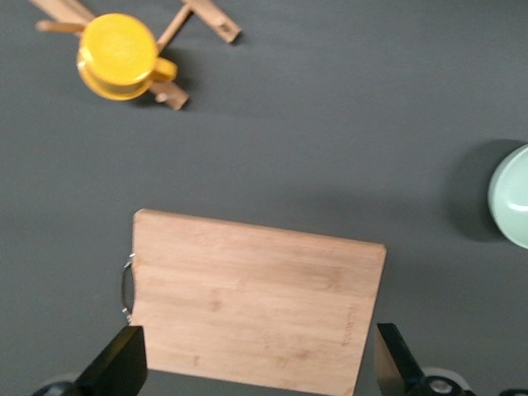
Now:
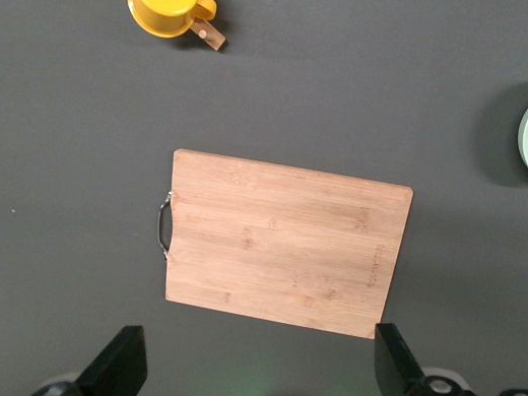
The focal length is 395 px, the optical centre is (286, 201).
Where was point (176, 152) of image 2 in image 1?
[137, 214]
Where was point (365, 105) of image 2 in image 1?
[334, 163]
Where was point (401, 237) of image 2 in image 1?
[375, 295]
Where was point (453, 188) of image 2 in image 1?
[426, 245]
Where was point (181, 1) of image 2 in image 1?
[136, 69]
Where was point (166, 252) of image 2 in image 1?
[129, 315]
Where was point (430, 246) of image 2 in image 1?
[404, 302]
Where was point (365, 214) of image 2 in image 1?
[337, 274]
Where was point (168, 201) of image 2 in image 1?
[129, 264]
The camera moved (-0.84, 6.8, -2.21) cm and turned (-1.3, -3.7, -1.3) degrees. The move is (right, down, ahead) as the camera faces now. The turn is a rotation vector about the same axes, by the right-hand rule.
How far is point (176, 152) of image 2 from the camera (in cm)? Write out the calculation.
Same point in image 1: (137, 214)
Lens distortion: small
Without the rotation = (137, 214) rotated by (1.3, 3.7, 1.3) degrees = (165, 202)
Parallax in y = 202 - 152 = 50 px
Pixels from centre = 202 - 201 = 1 px
Depth = (focal length × move down - pixels from centre × move ahead) / parallax = (395 × 6.8 - 1 × (-2.21)) / 50 = (2686 - (-2.21)) / 50 = 2688.21 / 50 = 53.8 cm
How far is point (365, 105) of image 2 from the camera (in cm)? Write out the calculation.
Same point in image 1: (334, 163)
Lens distortion: small
Without the rotation = (334, 163) rotated by (1.3, 3.7, 1.3) degrees = (361, 155)
Parallax in y = 155 - 105 = 50 px
Pixels from centre = 155 - 201 = -46 px
Depth = (focal length × move down - pixels from centre × move ahead) / parallax = (395 × 6.8 - (-46) × (-2.21)) / 50 = (2686 - 101.66) / 50 = 2584.34 / 50 = 51.7 cm
